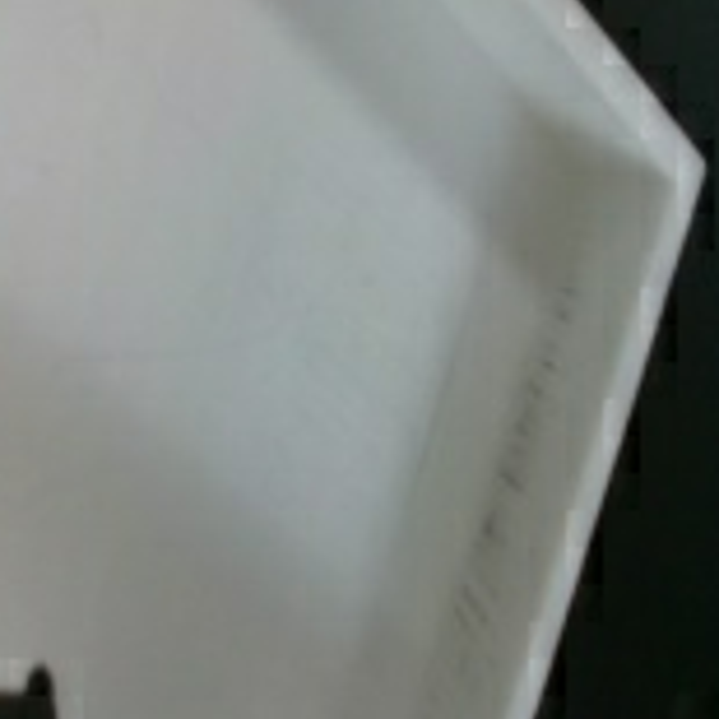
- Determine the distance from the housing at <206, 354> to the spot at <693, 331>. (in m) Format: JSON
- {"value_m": 0.128}
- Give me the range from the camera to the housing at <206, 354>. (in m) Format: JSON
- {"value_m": 0.164}
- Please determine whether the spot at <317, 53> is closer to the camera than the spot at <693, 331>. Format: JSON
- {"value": true}
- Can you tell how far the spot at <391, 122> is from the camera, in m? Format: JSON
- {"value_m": 0.171}
